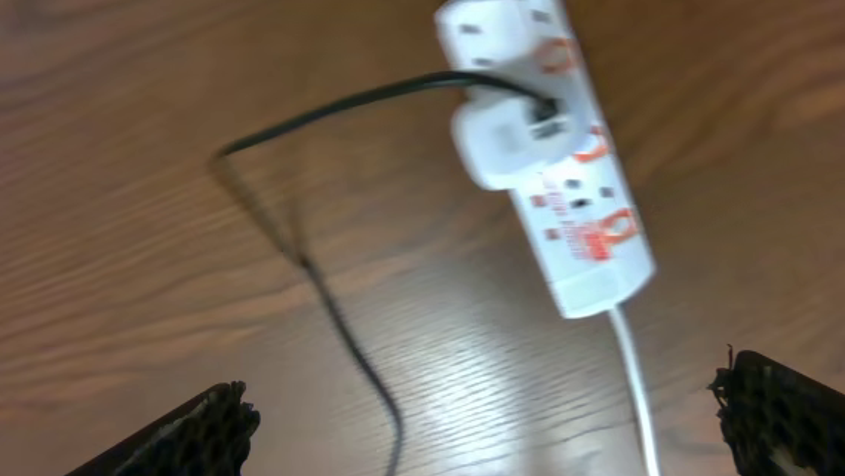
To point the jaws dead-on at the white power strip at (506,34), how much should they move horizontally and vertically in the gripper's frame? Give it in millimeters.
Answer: Right by 21 millimeters, up by 60 millimeters.
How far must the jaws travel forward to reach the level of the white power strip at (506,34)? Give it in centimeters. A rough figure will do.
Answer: Around 22 centimeters.
